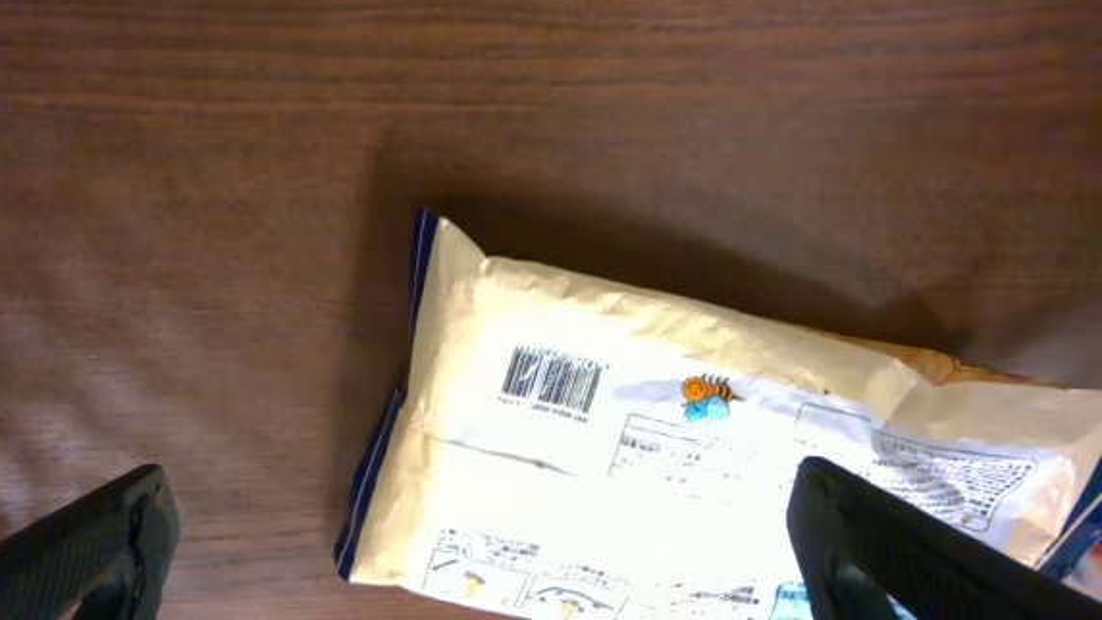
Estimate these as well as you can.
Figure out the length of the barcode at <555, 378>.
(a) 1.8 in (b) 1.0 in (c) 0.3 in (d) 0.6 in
b
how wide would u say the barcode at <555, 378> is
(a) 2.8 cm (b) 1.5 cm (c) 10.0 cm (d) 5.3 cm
b
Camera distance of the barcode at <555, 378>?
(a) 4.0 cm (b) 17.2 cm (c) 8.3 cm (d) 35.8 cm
b
